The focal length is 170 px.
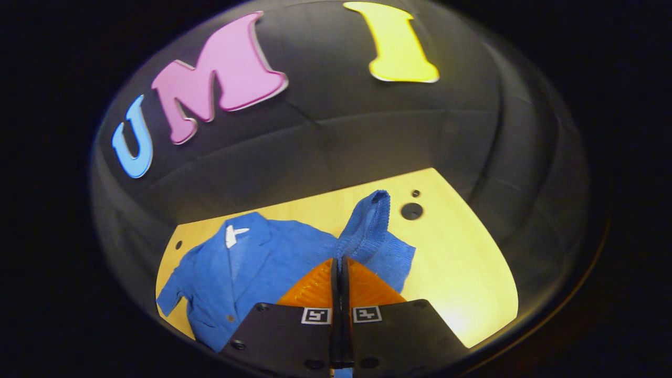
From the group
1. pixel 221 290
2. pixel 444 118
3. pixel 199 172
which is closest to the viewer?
pixel 221 290

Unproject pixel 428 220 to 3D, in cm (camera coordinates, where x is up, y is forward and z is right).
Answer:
(-6.5, 31.3, 19.2)

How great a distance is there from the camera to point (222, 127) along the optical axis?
0.28 metres

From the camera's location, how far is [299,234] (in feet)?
1.15

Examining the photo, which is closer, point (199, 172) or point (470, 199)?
point (199, 172)

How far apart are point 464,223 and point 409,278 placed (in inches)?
7.06

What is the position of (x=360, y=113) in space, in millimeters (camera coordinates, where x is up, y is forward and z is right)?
(184, 304, 48)

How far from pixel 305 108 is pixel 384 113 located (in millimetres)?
162

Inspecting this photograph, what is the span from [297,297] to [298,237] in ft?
0.91

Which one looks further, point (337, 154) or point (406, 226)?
point (337, 154)

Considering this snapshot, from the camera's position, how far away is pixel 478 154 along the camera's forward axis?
40.2 centimetres

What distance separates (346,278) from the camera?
0.10m

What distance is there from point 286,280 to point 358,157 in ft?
1.12

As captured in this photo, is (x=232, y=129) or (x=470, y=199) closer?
(x=232, y=129)

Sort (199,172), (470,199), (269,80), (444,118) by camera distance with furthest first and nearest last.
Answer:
(470,199)
(199,172)
(444,118)
(269,80)

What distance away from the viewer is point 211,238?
403mm

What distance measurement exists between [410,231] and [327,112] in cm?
31.5

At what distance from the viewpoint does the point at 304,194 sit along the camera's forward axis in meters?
0.46

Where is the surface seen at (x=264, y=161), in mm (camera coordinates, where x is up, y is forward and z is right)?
(85, 366, -172)

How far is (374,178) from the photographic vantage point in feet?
1.47

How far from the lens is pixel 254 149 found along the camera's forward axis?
0.34 meters

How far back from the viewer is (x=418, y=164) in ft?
1.40

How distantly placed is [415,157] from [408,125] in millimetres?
112
